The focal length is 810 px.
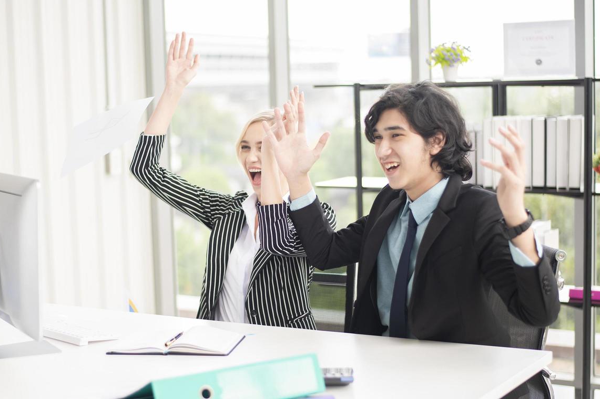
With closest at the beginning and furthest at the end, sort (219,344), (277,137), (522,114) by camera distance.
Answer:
(219,344), (277,137), (522,114)

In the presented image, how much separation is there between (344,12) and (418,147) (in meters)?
2.08

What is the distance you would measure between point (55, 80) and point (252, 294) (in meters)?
2.01

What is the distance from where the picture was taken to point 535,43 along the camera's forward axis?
347 centimetres

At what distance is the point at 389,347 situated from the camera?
2.02m

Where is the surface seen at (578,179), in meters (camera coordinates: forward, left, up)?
(3.29, -1.12, 0.08)

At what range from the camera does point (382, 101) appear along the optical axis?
233cm

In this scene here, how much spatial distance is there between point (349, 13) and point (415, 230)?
218cm

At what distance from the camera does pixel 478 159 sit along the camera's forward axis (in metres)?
3.45

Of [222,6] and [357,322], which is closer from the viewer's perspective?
[357,322]

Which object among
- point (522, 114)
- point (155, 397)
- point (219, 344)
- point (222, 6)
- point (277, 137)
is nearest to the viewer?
point (155, 397)

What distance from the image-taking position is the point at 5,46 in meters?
3.79

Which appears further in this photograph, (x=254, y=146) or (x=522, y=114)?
(x=522, y=114)

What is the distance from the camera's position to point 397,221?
235 centimetres

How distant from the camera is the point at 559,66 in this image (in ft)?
11.2

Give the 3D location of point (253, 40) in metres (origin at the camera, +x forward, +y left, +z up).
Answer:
(4.44, 0.25, 0.87)

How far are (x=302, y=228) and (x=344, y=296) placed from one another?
397 millimetres

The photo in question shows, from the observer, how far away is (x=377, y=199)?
2453mm

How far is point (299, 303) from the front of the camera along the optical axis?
258 cm

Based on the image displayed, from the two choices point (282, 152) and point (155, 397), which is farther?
point (282, 152)

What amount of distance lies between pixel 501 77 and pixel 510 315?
1751 millimetres

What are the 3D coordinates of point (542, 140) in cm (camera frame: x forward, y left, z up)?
(335, -99, 24)

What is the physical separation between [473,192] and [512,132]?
0.35 m
